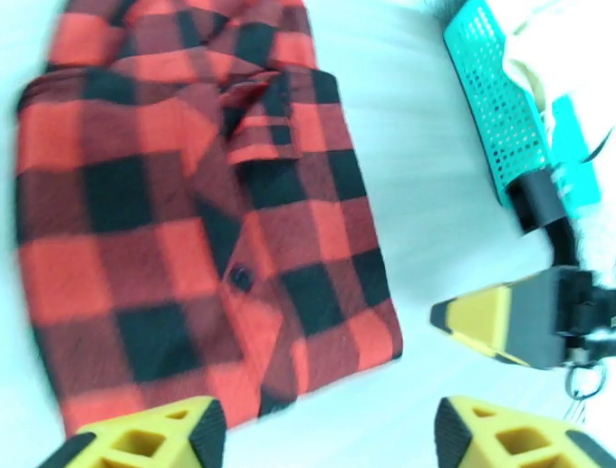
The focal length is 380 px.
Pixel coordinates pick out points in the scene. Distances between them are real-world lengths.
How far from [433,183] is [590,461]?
0.386 meters

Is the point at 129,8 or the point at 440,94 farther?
the point at 440,94

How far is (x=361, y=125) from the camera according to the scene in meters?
0.363

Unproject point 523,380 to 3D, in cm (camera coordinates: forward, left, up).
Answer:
(44.0, -30.2, -20.6)

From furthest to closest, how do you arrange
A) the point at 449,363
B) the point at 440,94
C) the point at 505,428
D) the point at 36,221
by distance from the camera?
the point at 440,94 > the point at 449,363 > the point at 36,221 > the point at 505,428

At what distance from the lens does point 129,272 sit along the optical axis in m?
0.186

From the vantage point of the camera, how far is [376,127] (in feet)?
1.228

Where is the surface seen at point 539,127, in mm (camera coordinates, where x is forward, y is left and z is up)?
(370, -271, 127)

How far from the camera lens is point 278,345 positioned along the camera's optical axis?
22.8 cm

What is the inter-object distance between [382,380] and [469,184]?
283 mm

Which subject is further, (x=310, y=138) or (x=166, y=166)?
(x=310, y=138)

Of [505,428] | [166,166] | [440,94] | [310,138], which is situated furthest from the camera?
[440,94]

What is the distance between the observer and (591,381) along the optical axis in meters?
0.544

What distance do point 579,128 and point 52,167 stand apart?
0.740 metres

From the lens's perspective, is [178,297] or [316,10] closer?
[178,297]

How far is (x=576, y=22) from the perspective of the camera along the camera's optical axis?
0.448 metres

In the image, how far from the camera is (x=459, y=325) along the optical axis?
208 millimetres

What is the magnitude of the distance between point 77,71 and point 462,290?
412mm

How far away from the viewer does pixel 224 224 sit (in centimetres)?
23.1

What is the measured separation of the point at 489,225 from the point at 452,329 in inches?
11.72

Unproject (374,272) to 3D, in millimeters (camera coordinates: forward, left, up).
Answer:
(291, -51, -30)

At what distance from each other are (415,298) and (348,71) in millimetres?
241

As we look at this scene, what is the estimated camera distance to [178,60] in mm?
238
